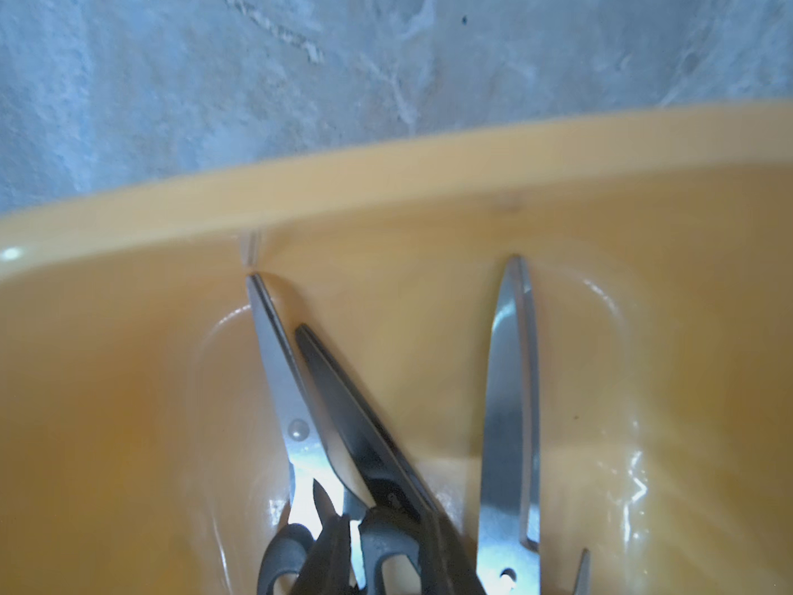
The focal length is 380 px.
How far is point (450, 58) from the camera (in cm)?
10.1
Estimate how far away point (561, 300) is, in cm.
10.4
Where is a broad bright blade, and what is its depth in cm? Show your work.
Location: (508, 550)
Opposite edges: (483, 444), (539, 443)
Apparent size = sqrt((539 - 483)^2 + (444 - 443)^2) = 56 px
Real size ≈ 1.5 cm
Distance = focal length * real size / apparent size = 380 * 1.5 / 56 = 10.2 cm
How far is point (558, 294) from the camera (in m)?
0.104
